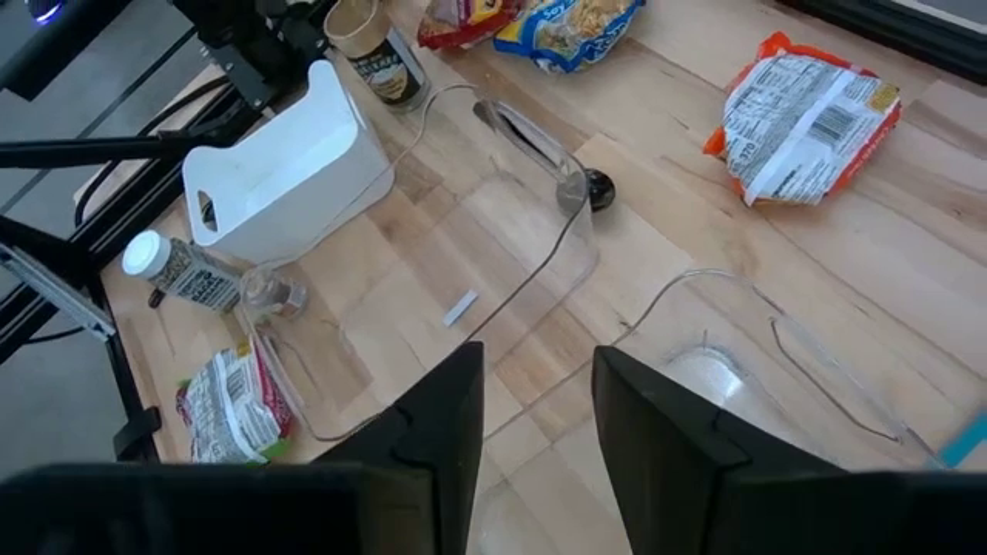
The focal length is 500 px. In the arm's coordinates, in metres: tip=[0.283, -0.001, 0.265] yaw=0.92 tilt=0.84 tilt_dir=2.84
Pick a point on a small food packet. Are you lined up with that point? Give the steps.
Small food packet: pixel (813, 110)
Spot straight below the gripper: (653, 459)
Gap right in the image ~ 0.144 m
Gap up in the image ~ 0.229 m
Image right, in the arm's axes = (cos(yaw), sin(yaw)) = (cos(0.92), sin(0.92)) = (0.606, 0.796)
Image up, in the arm's axes = (-sin(yaw), cos(yaw)) = (-0.796, 0.606)
Move = gap right * image right + gap up * image up = 0.144 * (0.606, 0.796) + 0.229 * (-0.796, 0.606) = (-0.095, 0.253) m
Goal = tip + move = (0.283, -0.001) + (-0.095, 0.253) = (0.188, 0.252) m
Distance to move = sqrt((-0.095)**2 + 0.253**2) = 0.270 m
Lined up (within 0.02 m)? 0.270 >= 0.02, so no
